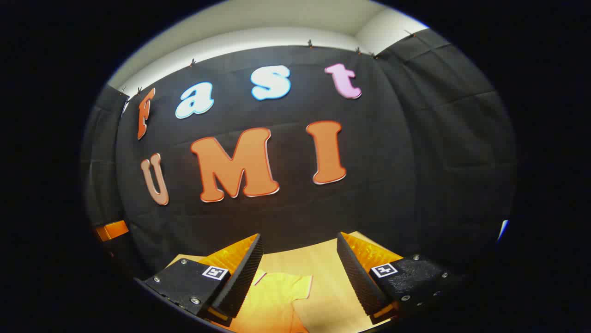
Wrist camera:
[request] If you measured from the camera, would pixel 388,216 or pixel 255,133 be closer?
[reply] pixel 255,133
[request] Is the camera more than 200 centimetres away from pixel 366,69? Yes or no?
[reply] no
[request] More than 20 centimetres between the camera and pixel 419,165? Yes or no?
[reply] yes
